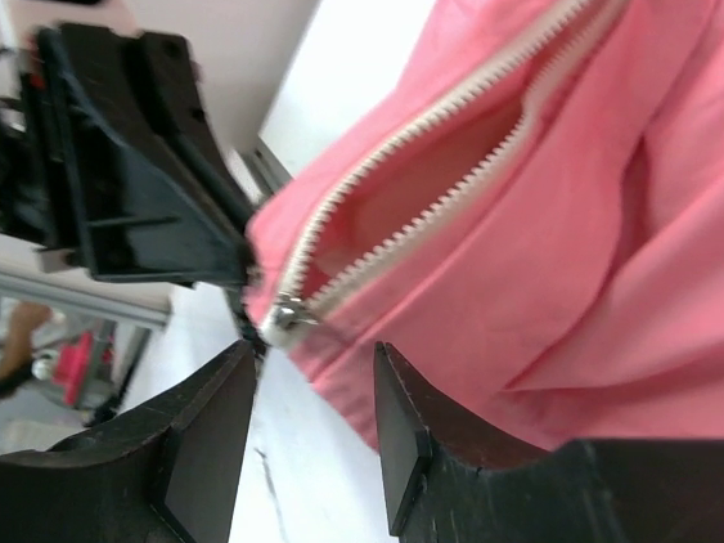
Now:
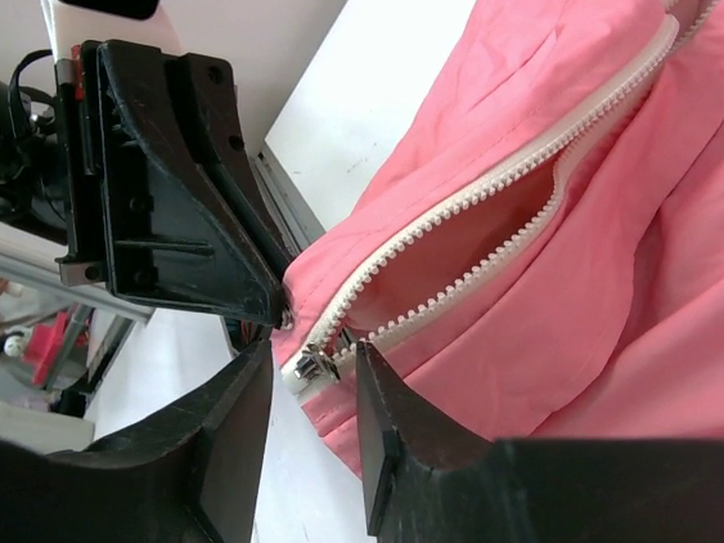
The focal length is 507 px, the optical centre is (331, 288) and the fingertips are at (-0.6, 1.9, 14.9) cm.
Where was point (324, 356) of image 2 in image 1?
[298, 302]
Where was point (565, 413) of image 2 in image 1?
[564, 348]
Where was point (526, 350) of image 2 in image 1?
[507, 284]
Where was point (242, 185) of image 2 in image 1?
[205, 154]
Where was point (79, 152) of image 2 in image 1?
[44, 140]
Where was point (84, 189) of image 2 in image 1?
[53, 181]
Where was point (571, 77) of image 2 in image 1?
out of view
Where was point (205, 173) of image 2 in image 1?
[166, 143]
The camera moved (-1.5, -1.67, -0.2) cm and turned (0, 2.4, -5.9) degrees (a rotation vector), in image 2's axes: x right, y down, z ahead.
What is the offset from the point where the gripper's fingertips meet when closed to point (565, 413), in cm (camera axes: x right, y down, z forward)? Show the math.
Same point in image 1: (564, 348)
Lens distortion: small
With the camera's turn undone = (564, 348) rotated by (0, -2.4, 5.9) degrees = (532, 369)
Shift in y = 369 − 413 = -44 px
Pixels from centre = 369 − 288 = 81 px
Depth = (focal length × move down − pixels from centre × move ahead) ÷ shift = (507 × (-1.67) − 81 × (-0.2)) ÷ (-44) = (-846.69 − (-16.2)) ÷ (-44) = -830.49 ÷ (-44) = 18.9 cm
Right of the camera = (x − centre x) × depth ÷ focal length = (565 − 331) × 18.9 ÷ 507 = 8.7 cm
Down from the camera = (y − centre y) × depth ÷ focal length = (413 − 288) × 18.9 ÷ 507 = 4.7 cm
From the fingertips = (right, down, depth) − fingertips = (8.7, 4.7, 18.9) − (-0.6, 1.9, 14.9) = (9.3, 2.8, 4.0) cm
Would closing now pinch that exact spot? no
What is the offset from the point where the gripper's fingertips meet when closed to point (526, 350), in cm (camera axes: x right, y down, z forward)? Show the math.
Same point in image 1: (507, 284)
Lens distortion: small
With the camera's turn undone = (507, 284) rotated by (0, -2.4, 5.9) degrees = (483, 301)
Shift in y = 301 − 350 = -49 px
Pixels from centre = 301 − 288 = 13 px
Depth = (focal length × move down − pixels from centre × move ahead) ÷ shift = (507 × (-1.67) − 13 × (-0.2)) ÷ (-49) = (-846.69 − (-2.6)) ÷ (-49) = -844.09 ÷ (-49) = 17.2 cm
Right of the camera = (x − centre x) × depth ÷ focal length = (526 − 331) × 17.2 ÷ 507 = 6.6 cm
Down from the camera = (y − centre y) × depth ÷ focal length = (350 − 288) × 17.2 ÷ 507 = 2.1 cm
From the fingertips = (right, down, depth) − fingertips = (6.6, 2.1, 17.2) − (-0.6, 1.9, 14.9) = (7.2, 0.2, 2.3) cm
Would closing now pinch that exact spot? no
